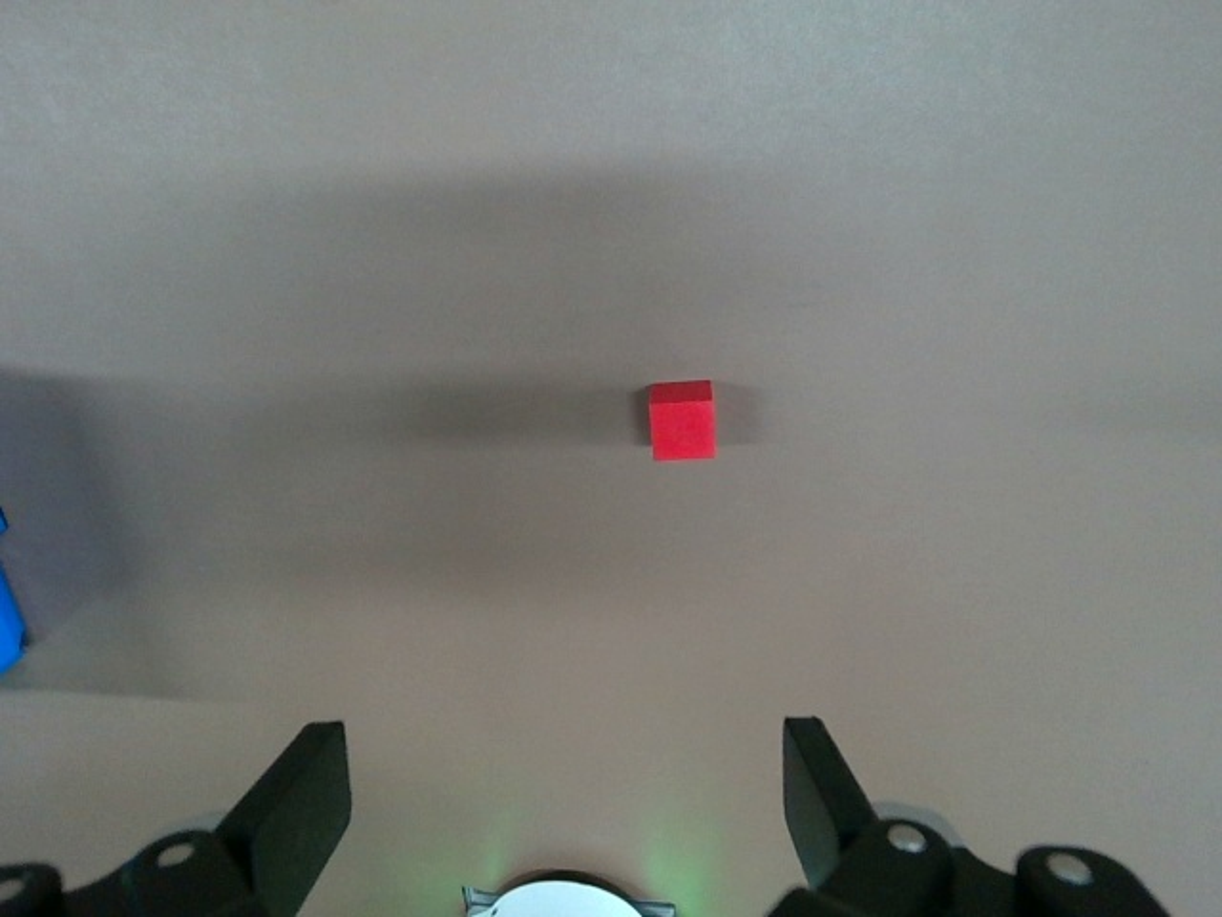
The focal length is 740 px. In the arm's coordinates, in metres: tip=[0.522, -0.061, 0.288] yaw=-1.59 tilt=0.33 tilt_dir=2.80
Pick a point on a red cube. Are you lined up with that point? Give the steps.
Red cube: pixel (680, 405)
Where the gripper would land: (646, 353)
Gap right in the image ≈ 0.021 m
Gap up in the image ≈ -0.020 m
Image right, in the arm's axes = (cos(yaw), sin(yaw)) = (cos(-1.59), sin(-1.59)) = (-0.019, -1.000)
Image up, in the arm's axes = (-sin(yaw), cos(yaw)) = (1.000, -0.019)
Move = gap right * image right + gap up * image up = 0.021 * (-0.019, -1.000) + (-0.020) * (1.000, -0.019) = (-0.020, -0.021) m
Target = tip + move = (0.522, -0.061) + (-0.020, -0.021) = (0.502, -0.082) m
Distance to move = sqrt((-0.020)^2 + (-0.021)^2) = 0.029 m
Lined up (within 0.02 m)? 0.029 >= 0.02, so no
